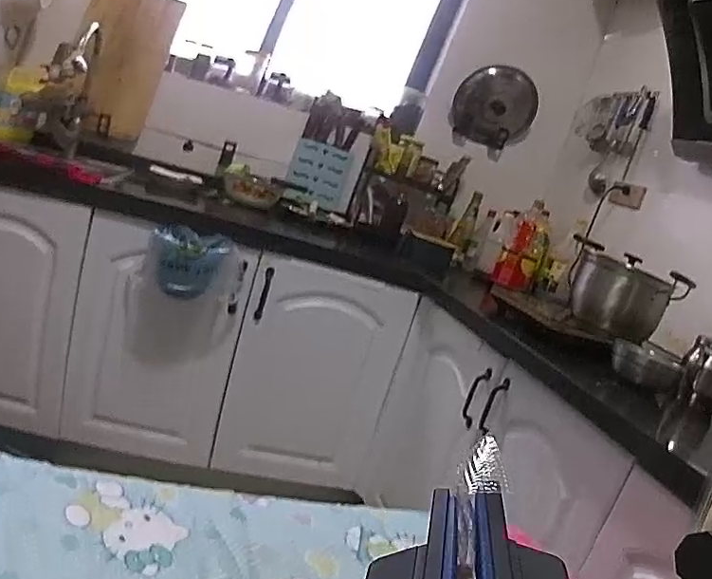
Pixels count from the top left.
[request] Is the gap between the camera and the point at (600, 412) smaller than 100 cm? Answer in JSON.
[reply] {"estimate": true}
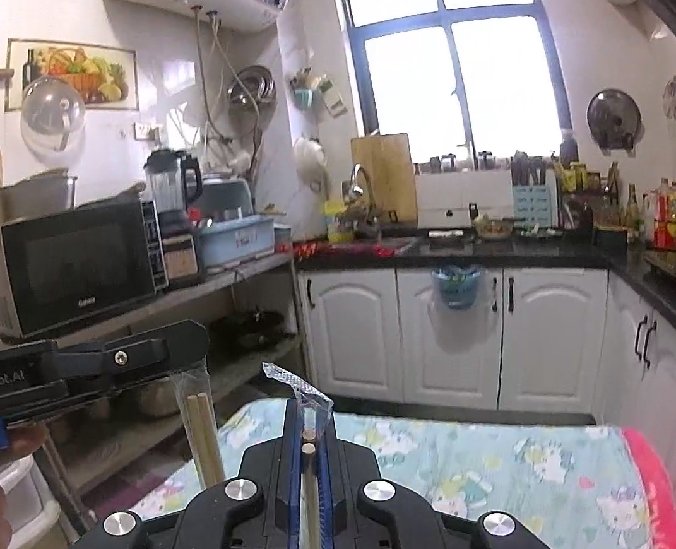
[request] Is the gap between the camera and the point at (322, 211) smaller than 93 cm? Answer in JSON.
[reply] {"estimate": false}
